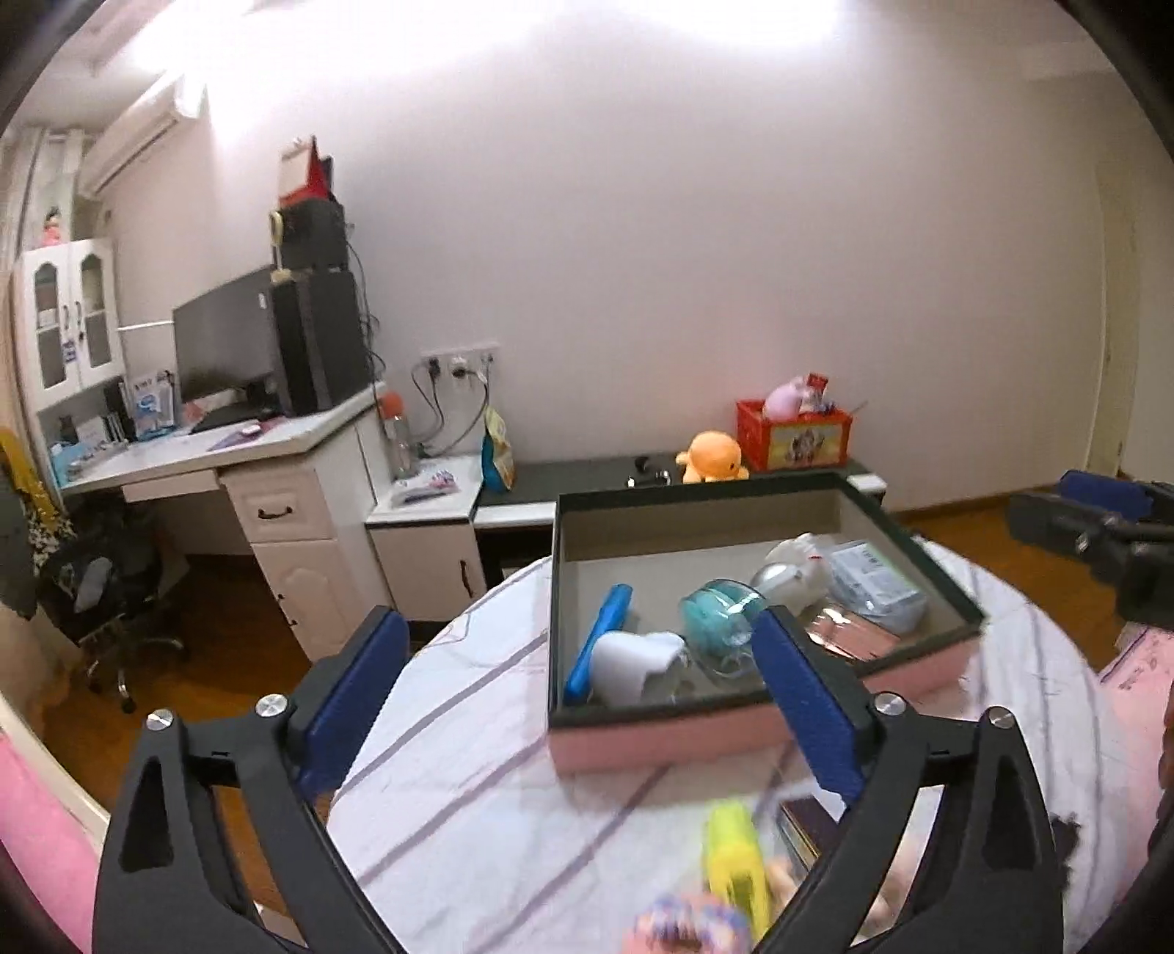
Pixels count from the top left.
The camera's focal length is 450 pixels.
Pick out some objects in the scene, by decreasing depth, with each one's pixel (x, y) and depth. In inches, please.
1. red plastic basket: [804, 441], 46.9 in
2. orange plush toy: [712, 456], 44.3 in
3. black computer tower: [321, 359], 38.2 in
4. dark small box: [314, 236], 35.3 in
5. dark small box: [665, 543], 15.6 in
6. blue plastic tube: [613, 612], 11.6 in
7. clear plastic container: [863, 582], 10.7 in
8. clear plastic container: [719, 617], 10.0 in

